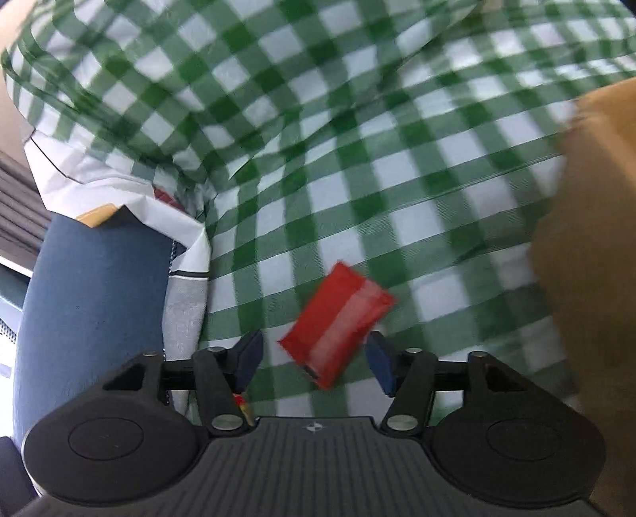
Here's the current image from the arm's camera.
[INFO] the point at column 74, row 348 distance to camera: 178 mm
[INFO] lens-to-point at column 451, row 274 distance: 183 mm
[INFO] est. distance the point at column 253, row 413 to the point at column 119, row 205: 205 mm
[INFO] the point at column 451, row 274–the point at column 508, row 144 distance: 125 mm
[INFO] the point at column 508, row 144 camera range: 191 mm
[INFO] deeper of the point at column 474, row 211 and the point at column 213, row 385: The point at column 474, row 211
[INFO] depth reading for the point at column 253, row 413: 213 mm
